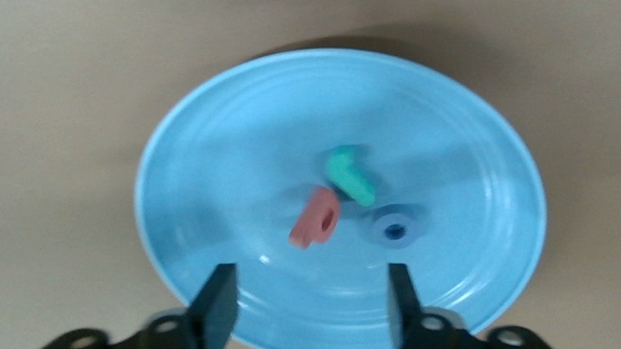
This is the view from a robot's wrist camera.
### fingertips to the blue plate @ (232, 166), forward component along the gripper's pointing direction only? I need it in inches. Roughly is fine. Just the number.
2

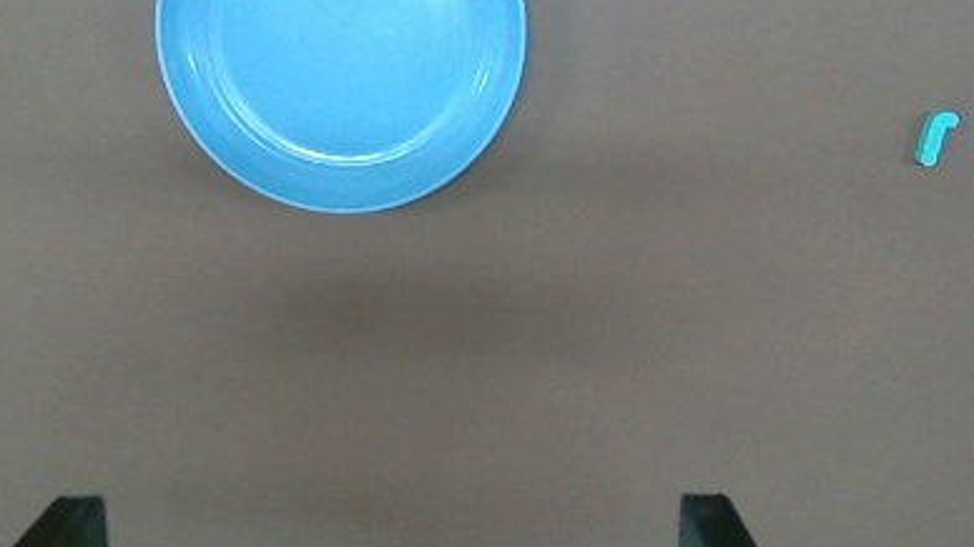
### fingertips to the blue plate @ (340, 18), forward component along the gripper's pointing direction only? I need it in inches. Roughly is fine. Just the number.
15

